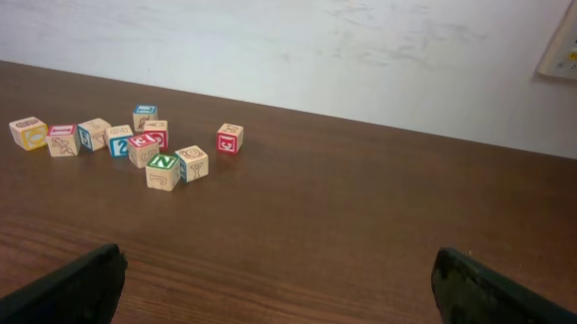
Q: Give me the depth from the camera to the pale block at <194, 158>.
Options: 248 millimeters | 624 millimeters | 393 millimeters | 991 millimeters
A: 393 millimeters
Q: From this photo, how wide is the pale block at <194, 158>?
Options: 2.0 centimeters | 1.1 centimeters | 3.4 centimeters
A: 3.4 centimeters
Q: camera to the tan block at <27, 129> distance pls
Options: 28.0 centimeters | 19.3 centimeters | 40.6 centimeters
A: 40.6 centimeters
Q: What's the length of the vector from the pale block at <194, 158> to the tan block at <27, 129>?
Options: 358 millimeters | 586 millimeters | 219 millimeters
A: 219 millimeters
